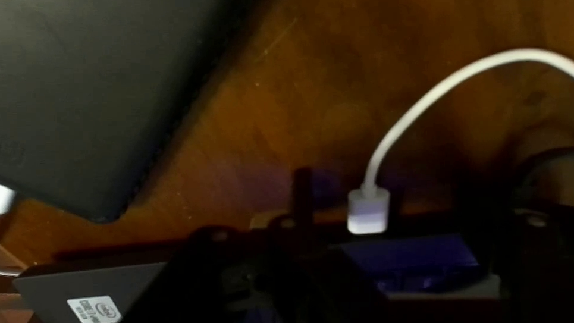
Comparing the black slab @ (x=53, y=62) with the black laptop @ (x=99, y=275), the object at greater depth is the black laptop.
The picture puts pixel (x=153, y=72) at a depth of 0.12m.
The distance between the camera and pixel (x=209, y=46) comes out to 0.12m.
